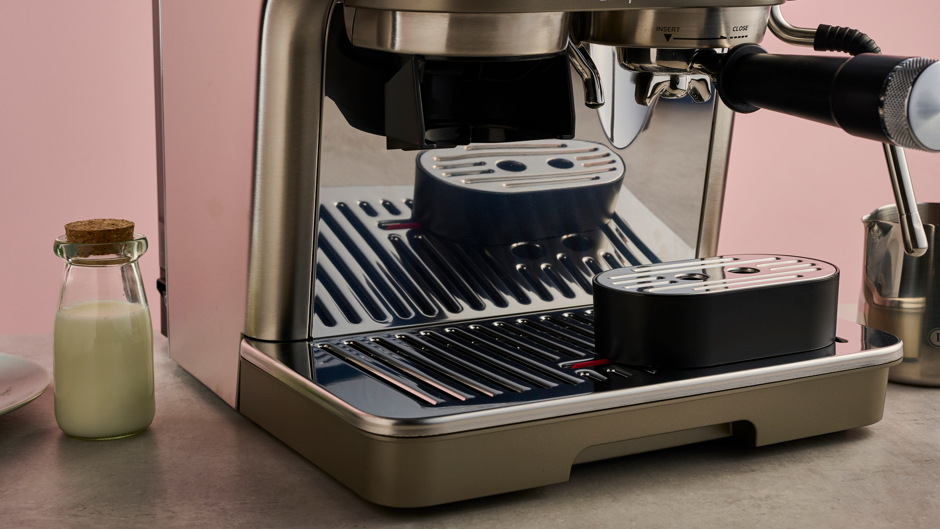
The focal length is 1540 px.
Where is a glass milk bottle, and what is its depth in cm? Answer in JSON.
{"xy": [103, 332], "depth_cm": 83.2}
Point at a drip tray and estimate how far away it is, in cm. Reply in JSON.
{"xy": [516, 374], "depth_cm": 81.5}
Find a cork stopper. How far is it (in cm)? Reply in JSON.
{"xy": [100, 231], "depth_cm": 82.3}
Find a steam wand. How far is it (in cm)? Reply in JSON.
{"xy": [891, 151], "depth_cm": 78.4}
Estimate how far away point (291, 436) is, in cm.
82.3
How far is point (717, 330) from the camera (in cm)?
82.0
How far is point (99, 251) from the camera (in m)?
0.826
